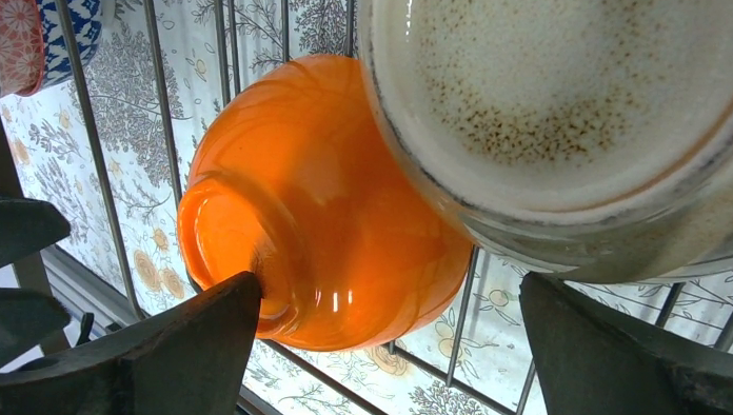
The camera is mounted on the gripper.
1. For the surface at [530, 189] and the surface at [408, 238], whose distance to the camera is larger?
Of the surface at [530, 189] and the surface at [408, 238], the one farther from the camera is the surface at [408, 238].
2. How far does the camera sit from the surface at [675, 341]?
Measured from the camera, the surface at [675, 341] is 8.2 cm away.
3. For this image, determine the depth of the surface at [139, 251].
The estimated depth of the surface at [139, 251] from the camera is 39.4 cm.
